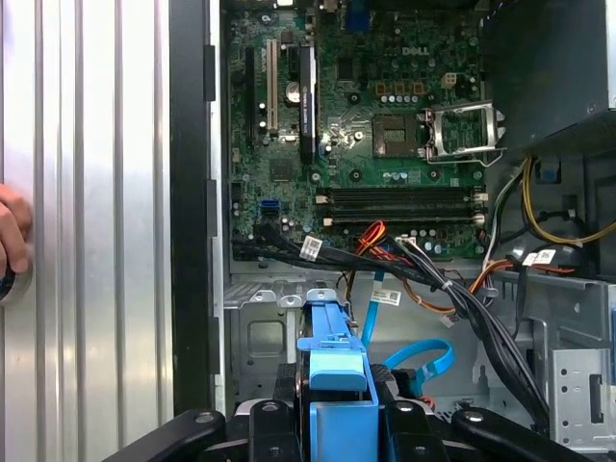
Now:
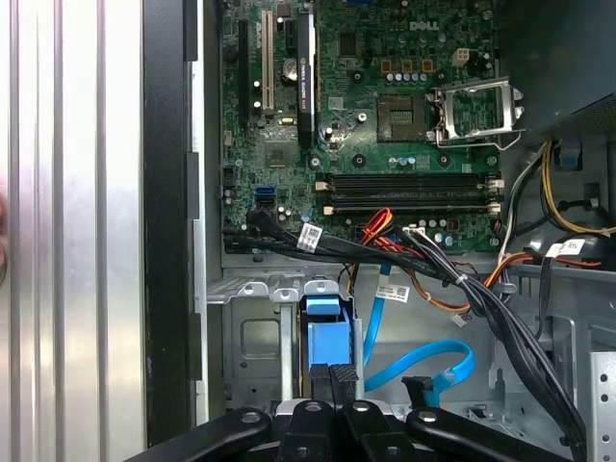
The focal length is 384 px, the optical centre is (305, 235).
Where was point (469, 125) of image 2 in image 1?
[456, 142]
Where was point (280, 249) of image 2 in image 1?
[284, 258]
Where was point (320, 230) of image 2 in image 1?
[320, 242]
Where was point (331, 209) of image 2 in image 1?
[330, 220]
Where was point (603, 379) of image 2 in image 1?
[563, 373]
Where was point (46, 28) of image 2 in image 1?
[68, 53]
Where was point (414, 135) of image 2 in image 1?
[406, 151]
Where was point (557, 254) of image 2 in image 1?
[532, 263]
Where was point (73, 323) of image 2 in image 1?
[93, 323]
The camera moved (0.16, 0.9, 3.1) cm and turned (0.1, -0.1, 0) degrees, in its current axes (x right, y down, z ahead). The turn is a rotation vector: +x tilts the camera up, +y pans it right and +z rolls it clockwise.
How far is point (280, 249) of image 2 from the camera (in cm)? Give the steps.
Same point in image 1: (284, 258)
Lens distortion: small
Without the rotation = (284, 258) rotated by (-0.1, 0.1, 0) degrees = (285, 259)
Shift in y = 259 - 249 = 10 px
Pixels from centre = 259 - 235 = 24 px
Depth = (focal length * move down - pixels from centre * move ahead) / shift = (384 * 0.9 - 24 * 3.1) / 10 = (345.6 - 74.4) / 10 = 271.2 / 10 = 27.1 cm
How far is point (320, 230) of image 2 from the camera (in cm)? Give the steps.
Same point in image 1: (320, 242)
Lens distortion: small
Without the rotation = (320, 242) rotated by (-0.1, 0.1, 0) degrees = (321, 243)
Shift in y = 243 - 230 = 13 px
Pixels from centre = 243 - 235 = 8 px
Depth = (focal length * move down - pixels from centre * move ahead) / shift = (384 * 0.9 - 8 * 3.1) / 13 = (345.6 - 24.8) / 13 = 320.8 / 13 = 24.7 cm
